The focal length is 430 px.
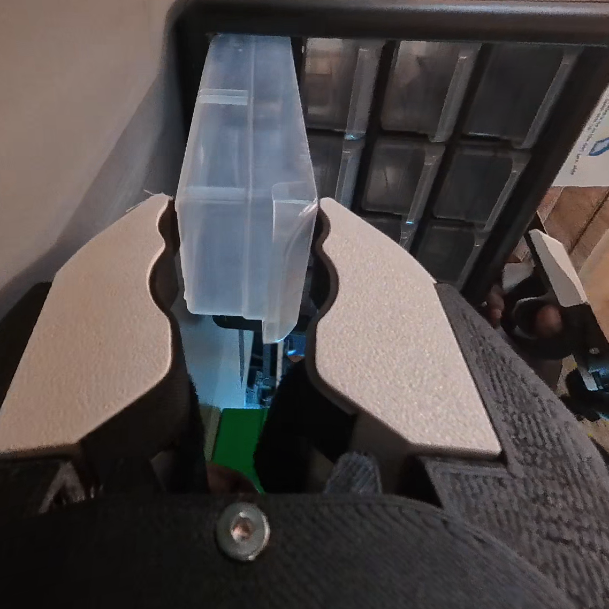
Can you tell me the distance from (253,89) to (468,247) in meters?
0.20

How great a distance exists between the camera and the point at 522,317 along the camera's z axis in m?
0.34

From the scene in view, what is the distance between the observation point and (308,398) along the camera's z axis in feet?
0.26

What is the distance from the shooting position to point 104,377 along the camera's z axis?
7.1 centimetres

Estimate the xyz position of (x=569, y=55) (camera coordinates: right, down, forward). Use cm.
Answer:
(12.3, -12.0, 20.5)

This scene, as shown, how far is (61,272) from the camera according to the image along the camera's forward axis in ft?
0.29

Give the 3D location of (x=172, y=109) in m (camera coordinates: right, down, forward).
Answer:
(-0.072, -0.107, 0.210)

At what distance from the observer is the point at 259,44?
0.621ft

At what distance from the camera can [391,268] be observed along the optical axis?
0.327 ft

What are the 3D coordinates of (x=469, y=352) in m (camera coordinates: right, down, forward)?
(0.028, 0.007, 0.083)

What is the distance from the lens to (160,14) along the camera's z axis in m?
0.17

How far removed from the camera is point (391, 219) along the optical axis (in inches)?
11.82

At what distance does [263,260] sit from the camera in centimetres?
12.5
